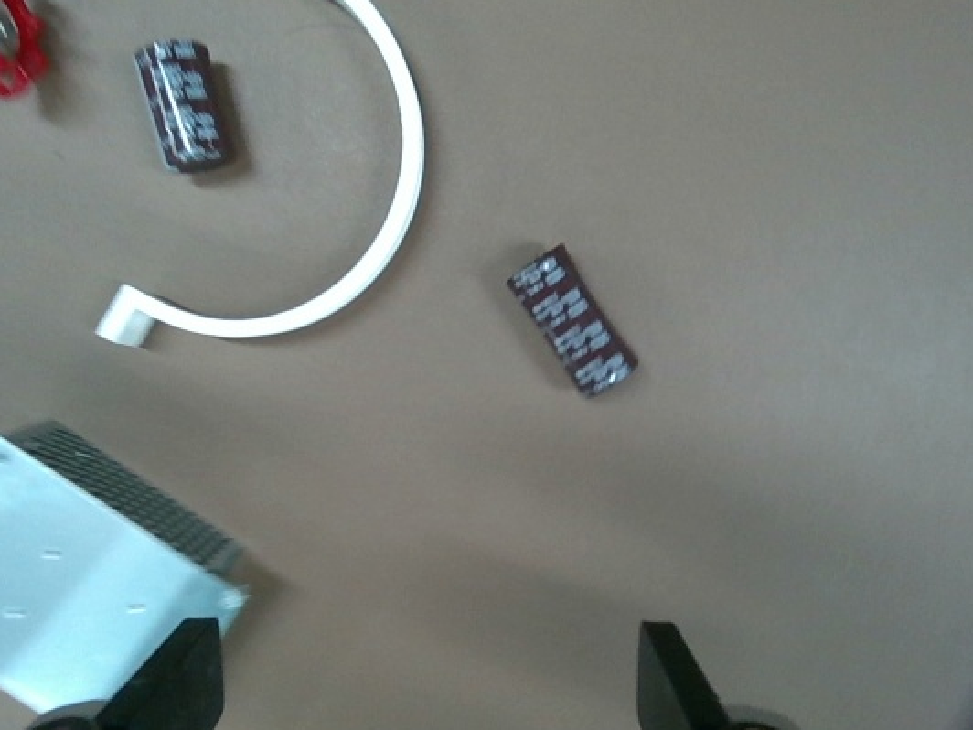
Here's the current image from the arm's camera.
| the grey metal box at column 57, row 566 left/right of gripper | left |
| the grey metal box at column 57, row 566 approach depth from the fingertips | 133 mm |
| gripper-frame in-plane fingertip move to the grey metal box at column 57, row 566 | left: 167 mm and down: 24 mm |
